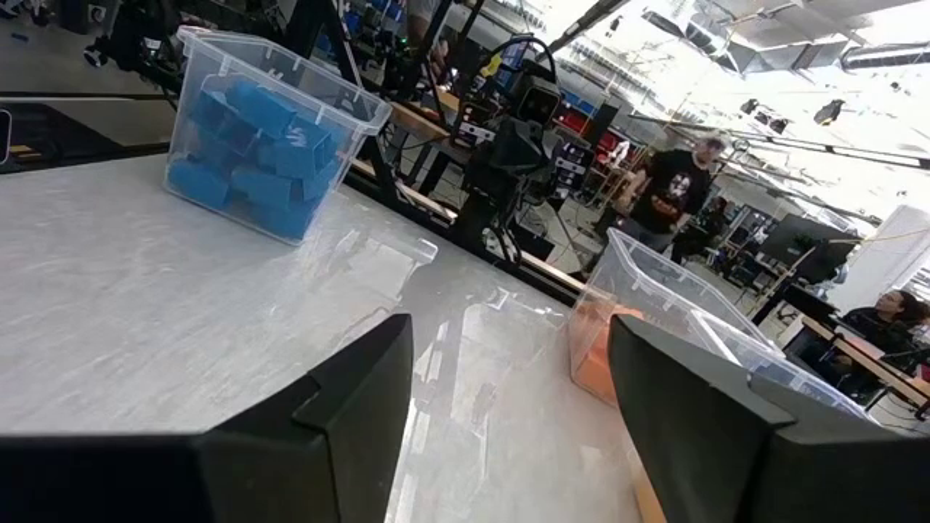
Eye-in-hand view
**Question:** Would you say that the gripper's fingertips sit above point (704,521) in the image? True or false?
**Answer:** True.

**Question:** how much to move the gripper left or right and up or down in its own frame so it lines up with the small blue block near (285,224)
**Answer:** 7.2 in left and 2.8 in down.

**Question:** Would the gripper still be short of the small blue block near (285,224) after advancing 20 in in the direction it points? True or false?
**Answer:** False.

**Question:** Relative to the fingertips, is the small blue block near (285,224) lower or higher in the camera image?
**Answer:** Higher.

